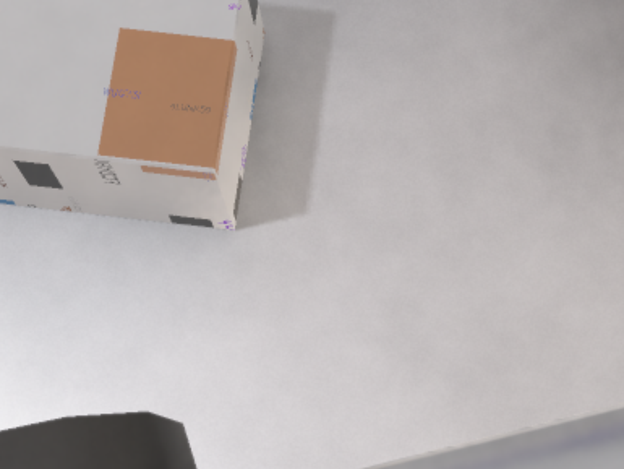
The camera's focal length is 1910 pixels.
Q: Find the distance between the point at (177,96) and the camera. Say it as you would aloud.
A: Fifty-nine centimetres
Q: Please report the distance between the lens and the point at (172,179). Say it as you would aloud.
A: Sixty centimetres
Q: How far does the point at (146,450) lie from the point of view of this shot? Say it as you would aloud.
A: Thirty-six centimetres
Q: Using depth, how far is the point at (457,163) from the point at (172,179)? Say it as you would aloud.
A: Eleven centimetres
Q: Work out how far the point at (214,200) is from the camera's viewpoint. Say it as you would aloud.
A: Sixty-two centimetres
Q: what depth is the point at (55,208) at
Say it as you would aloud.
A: Sixty-five centimetres
